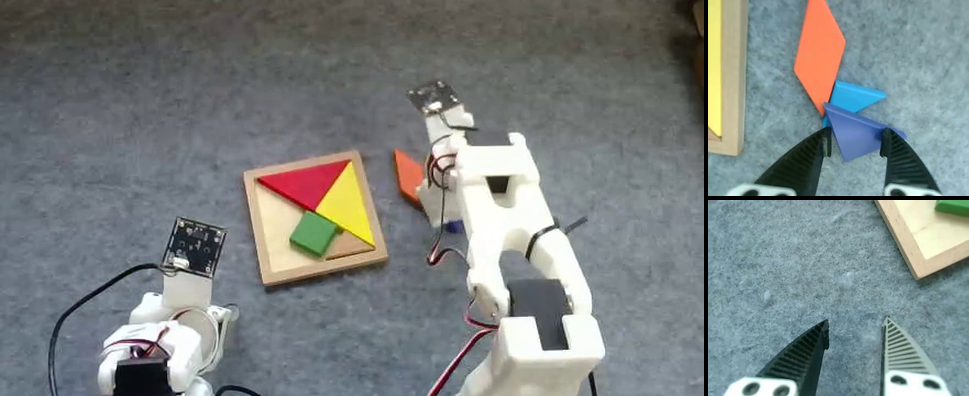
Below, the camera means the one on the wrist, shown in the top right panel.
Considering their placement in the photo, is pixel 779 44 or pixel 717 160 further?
pixel 717 160

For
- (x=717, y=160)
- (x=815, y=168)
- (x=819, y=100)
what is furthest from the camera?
(x=717, y=160)

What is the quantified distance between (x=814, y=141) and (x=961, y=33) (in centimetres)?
10.9

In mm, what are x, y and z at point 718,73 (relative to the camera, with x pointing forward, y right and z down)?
(107, -72, -14)

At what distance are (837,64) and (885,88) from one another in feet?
0.121

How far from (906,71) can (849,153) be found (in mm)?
66

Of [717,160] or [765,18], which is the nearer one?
[765,18]

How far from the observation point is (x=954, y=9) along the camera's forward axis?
108mm

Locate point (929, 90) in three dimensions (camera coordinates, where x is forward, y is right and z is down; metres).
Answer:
(0.123, 0.057, -0.005)

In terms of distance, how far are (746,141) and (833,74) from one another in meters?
0.081

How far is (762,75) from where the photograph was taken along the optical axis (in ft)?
0.383

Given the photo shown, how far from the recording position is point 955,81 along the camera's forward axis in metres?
0.122

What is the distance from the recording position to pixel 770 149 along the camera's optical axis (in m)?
0.134

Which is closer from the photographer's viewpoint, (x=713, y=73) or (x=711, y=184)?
(x=713, y=73)

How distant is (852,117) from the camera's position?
4.55 inches

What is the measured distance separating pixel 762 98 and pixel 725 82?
0.023 meters

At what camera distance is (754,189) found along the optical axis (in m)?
0.070

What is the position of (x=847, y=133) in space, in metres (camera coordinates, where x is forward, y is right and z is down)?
(0.119, 0.002, 0.023)

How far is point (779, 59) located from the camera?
0.374 ft

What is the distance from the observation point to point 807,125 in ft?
0.423

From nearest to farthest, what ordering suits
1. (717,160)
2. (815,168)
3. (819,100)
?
(815,168)
(819,100)
(717,160)

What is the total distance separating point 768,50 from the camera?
0.368ft

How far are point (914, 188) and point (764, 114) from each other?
10.0cm
